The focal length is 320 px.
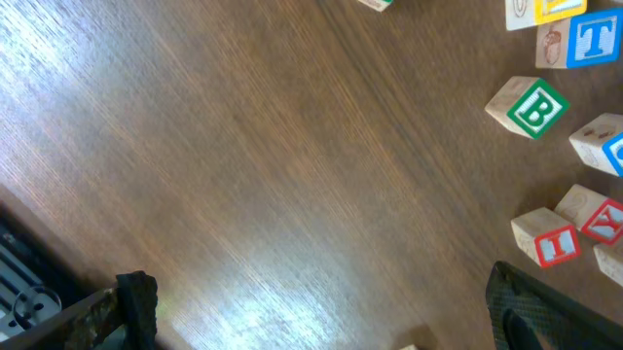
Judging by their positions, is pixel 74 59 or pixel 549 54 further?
pixel 74 59

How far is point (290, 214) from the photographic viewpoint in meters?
0.274

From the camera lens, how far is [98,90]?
0.805 feet

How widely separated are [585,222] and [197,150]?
306mm

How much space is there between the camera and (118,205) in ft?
0.909

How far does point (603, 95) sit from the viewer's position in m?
0.235

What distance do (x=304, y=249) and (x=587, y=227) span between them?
222 mm

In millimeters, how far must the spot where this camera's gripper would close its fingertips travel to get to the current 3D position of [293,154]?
170

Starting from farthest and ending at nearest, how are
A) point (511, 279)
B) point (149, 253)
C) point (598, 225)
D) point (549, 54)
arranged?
1. point (149, 253)
2. point (598, 225)
3. point (549, 54)
4. point (511, 279)

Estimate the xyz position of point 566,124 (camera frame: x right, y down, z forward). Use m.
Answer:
(0.197, -0.040, 0.243)

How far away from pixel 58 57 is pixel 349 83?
0.730ft

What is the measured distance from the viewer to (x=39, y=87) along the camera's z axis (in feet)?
0.808

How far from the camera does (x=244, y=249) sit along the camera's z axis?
0.287 metres

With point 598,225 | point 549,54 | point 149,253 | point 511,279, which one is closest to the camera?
point 511,279

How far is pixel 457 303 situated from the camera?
0.978 feet

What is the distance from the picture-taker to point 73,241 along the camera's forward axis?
0.953 ft

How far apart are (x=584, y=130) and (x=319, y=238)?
22.4cm

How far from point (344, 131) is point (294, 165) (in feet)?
0.160

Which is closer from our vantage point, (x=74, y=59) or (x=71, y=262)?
(x=74, y=59)

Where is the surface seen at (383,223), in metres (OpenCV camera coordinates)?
(0.061, 0.041, 0.274)

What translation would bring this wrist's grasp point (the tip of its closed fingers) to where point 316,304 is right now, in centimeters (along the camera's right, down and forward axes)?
(0.6, 9.0, 20.8)

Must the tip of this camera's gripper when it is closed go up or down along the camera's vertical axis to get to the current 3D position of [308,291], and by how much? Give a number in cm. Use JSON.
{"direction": "down", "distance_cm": 7.5}

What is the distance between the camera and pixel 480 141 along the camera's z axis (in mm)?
249

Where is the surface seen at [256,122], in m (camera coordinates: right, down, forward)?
(-0.044, -0.043, 0.250)

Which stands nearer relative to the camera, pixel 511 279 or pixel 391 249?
pixel 511 279

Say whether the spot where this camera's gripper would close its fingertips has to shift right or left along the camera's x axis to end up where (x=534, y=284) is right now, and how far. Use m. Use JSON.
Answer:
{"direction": "right", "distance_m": 0.054}

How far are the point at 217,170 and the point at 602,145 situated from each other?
0.285 m
